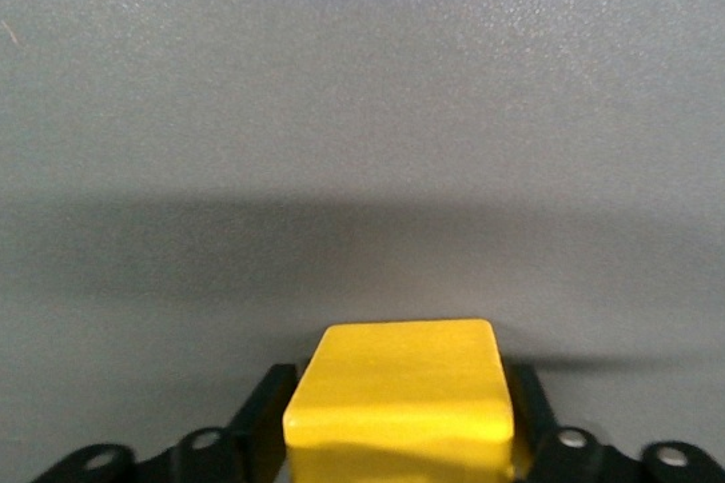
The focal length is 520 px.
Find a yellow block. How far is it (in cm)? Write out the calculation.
Pixel: (399, 416)
Edges: (283, 424), (512, 424)
Span in the image = 512 − 283 = 229 px
Actual span ≈ 5.0 cm
Distance from the camera = focal length × actual span / span in the image = 520 × 5.0 / 229 = 11.4 cm
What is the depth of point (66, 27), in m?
0.14
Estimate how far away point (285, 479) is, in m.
0.17
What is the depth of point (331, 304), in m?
0.15
